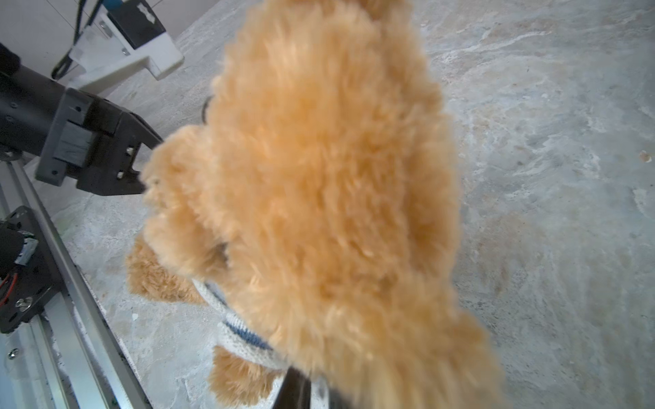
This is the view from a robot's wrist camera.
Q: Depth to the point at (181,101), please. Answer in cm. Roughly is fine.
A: 40 centimetres.
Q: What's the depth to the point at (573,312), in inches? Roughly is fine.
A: 6 inches.
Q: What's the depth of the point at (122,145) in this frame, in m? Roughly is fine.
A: 0.20 metres.
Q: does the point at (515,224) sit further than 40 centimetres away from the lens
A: No.
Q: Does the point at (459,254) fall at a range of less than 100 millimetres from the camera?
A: No.
